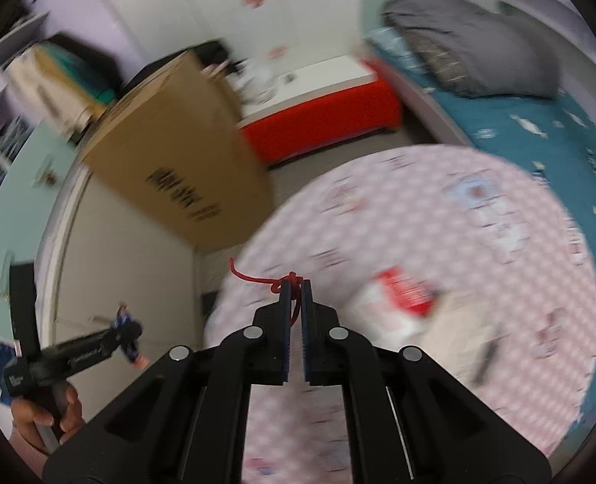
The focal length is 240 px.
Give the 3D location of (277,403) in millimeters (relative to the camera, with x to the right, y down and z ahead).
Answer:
(-21, 174, 212)

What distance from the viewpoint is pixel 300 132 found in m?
1.039

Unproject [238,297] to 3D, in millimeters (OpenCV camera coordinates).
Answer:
(-71, 68, 275)

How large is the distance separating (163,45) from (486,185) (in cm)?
134.9

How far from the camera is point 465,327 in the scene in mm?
186

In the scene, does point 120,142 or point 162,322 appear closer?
point 120,142

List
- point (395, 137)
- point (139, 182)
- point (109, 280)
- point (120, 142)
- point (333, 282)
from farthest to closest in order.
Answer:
point (395, 137) > point (139, 182) > point (109, 280) > point (120, 142) > point (333, 282)

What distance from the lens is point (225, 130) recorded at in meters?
0.738

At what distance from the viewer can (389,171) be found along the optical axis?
28.0cm

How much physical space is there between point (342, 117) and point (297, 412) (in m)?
1.123

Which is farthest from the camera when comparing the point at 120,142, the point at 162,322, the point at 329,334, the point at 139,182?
the point at 162,322

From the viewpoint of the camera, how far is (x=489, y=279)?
7.60 inches

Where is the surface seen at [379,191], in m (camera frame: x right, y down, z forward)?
(0.100, -0.061, 0.274)

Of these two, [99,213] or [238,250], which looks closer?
[99,213]

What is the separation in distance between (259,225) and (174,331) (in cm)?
60.2

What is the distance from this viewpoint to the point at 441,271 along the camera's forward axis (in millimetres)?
217

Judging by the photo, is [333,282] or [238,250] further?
[238,250]

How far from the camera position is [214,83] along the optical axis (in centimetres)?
76.6

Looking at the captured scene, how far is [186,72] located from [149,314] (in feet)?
2.763

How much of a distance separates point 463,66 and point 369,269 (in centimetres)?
84.2

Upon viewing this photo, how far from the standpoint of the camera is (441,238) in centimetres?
22.9

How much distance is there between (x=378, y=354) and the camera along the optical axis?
7.0 cm

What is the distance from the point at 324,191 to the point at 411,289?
0.160 metres
